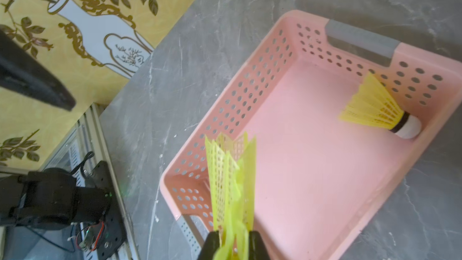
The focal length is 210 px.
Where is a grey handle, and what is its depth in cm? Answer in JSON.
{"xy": [347, 37], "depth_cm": 24.6}
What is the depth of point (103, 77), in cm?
60.0
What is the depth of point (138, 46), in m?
0.600
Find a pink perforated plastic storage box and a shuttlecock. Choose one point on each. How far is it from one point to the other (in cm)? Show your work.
Pink perforated plastic storage box: at (332, 167), depth ≈ 27.6 cm
Shuttlecock: at (372, 108), depth ≈ 23.9 cm
Offset across the image ≈ 7.4 cm
Depth offset = 27.6 - 23.9 = 3.7 cm
Distance = sqrt(offset across the image^2 + depth offset^2) = sqrt(7.4^2 + 3.7^2) = 8.3 cm
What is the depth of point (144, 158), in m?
0.456
